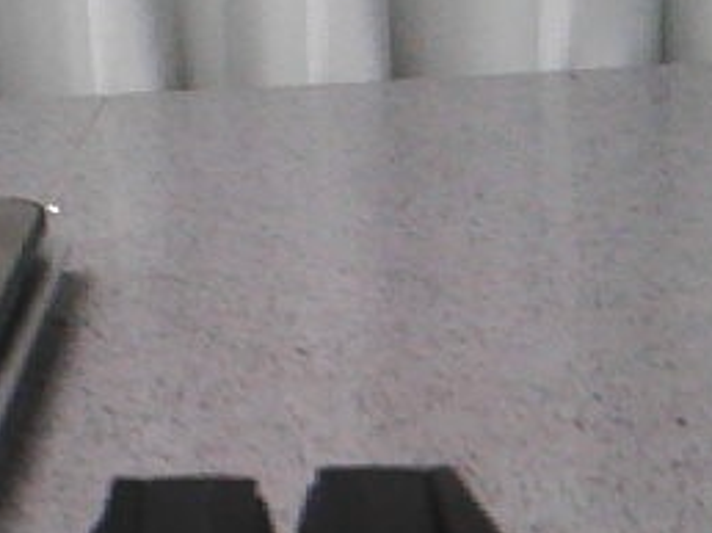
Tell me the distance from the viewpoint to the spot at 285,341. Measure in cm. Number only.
47.7
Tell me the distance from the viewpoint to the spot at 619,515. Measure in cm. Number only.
37.3
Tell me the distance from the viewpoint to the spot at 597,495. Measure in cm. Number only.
38.2
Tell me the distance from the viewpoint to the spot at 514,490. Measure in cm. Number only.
38.5
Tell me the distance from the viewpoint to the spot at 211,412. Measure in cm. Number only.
43.1
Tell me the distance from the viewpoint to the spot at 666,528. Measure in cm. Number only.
36.6
